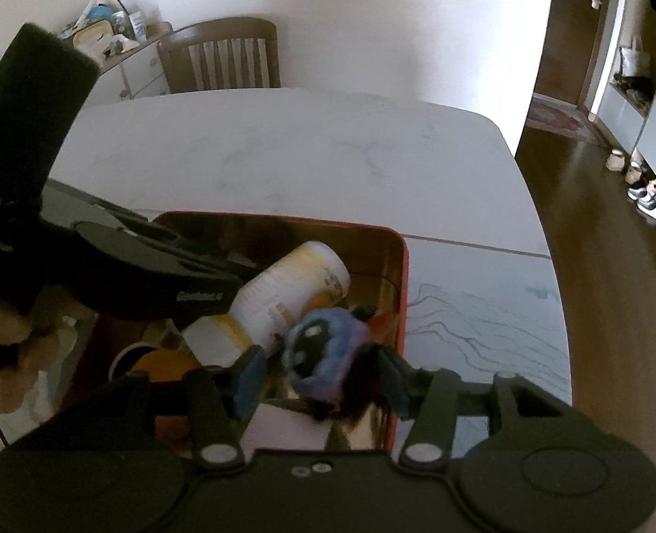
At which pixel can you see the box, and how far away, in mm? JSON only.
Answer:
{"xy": [283, 222], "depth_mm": 231}

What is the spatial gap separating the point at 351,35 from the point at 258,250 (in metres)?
1.00

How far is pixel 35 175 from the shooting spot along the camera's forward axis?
77mm

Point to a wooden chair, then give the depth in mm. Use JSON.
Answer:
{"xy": [223, 53], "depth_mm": 992}

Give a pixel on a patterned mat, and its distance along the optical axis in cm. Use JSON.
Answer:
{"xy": [470, 305], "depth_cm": 24.9}

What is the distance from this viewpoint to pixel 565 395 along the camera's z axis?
0.19m

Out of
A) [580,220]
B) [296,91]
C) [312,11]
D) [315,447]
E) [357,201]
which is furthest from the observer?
[580,220]

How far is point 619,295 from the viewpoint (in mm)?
1075

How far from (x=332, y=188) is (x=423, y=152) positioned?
0.12 m

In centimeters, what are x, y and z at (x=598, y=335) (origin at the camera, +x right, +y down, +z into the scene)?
(100.5, 24.9, 98.1)

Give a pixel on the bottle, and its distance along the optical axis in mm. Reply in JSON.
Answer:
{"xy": [284, 300], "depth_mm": 200}

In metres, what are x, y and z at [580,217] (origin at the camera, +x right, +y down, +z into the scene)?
(1.231, -0.245, 1.352)

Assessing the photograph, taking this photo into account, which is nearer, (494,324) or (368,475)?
(368,475)

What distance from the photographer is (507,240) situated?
0.29 metres

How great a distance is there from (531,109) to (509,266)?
2433 mm

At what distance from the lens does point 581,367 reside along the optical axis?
917 mm

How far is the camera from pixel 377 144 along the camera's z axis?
38.5 centimetres

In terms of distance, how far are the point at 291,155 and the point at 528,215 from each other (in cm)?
26.6

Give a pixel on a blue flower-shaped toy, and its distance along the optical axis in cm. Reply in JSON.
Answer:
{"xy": [326, 351], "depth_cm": 14.0}

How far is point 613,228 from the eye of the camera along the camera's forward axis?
1.31 meters

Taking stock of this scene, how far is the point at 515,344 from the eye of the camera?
22.5 centimetres

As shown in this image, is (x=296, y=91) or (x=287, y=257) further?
(x=296, y=91)
